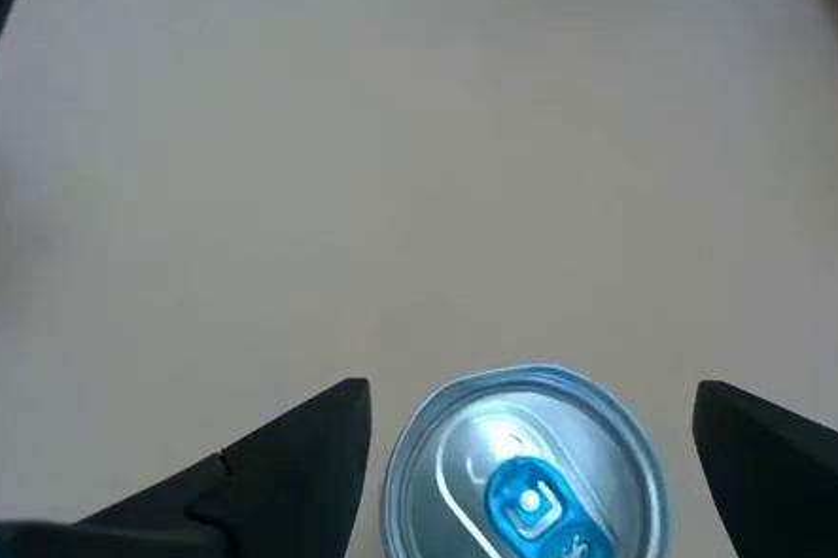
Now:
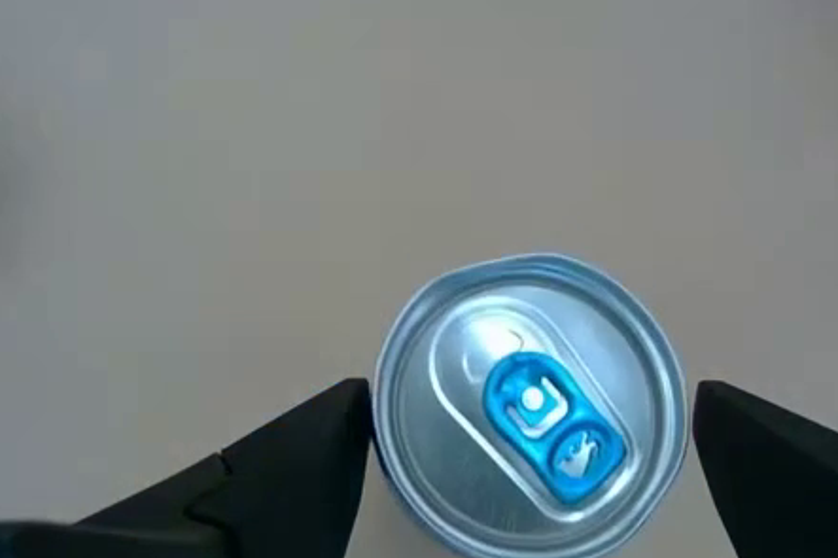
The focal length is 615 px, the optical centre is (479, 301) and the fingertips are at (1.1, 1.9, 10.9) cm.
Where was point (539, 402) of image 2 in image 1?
[535, 504]
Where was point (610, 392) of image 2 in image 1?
[601, 498]
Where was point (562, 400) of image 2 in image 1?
[557, 503]
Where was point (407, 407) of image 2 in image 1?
[414, 503]
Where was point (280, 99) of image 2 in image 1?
[293, 176]
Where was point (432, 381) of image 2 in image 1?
[438, 479]
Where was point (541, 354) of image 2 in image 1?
[540, 459]
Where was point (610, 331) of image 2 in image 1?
[609, 437]
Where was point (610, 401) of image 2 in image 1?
[601, 507]
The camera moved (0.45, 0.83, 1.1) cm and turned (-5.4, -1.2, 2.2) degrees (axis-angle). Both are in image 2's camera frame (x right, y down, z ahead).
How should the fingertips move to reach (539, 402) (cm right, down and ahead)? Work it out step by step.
In image 1: (535, 504)
Lens distortion: small
Without the rotation = (535, 504) rotated by (5.4, 1.2, -2.2) degrees = (553, 439)
Parallax in y = 439 − 402 = 37 px
Pixels from centre = 439 − 301 = 138 px
Depth = (focal length × move down − pixels from centre × move ahead) ÷ parallax = (615 × 0.83 − 138 × 1.1) ÷ 37 = (510.45 − 151.8) ÷ 37 = 358.65 ÷ 37 = 9.7 cm
Right of the camera = (x − centre x) × depth ÷ focal length = (539 − 479) × 9.7 ÷ 615 = 0.9 cm
Down from the camera = (y − centre y) × depth ÷ focal length = (402 − 301) × 9.7 ÷ 615 = 1.6 cm
Offset = (right, down, depth) − fingertips = (0.9, 1.6, 9.7) − (1.1, 1.9, 10.9) = (-0.2, -0.3, -1.2) cm
Between the fingers? yes
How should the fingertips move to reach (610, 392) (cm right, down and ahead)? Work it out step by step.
In image 1: (601, 498)
Lens distortion: small
Without the rotation = (601, 498) rotated by (5.4, 1.2, -2.2) degrees = (617, 432)
Parallax in y = 432 − 392 = 40 px
Pixels from centre = 432 − 301 = 131 px
Depth = (focal length × move down − pixels from centre × move ahead) ÷ parallax = (615 × 0.83 − 131 × 1.1) ÷ 40 = (510.45 − 144.1) ÷ 40 = 366.35 ÷ 40 = 9.2 cm
Right of the camera = (x − centre x) × depth ÷ focal length = (610 − 479) × 9.2 ÷ 615 = 2.0 cm
Down from the camera = (y − centre y) × depth ÷ focal length = (392 − 301) × 9.2 ÷ 615 = 1.4 cm
Offset = (right, down, depth) − fingertips = (2.0, 1.4, 9.2) − (1.1, 1.9, 10.9) = (0.9, -0.5, -1.7) cm
Between the fingers? maybe
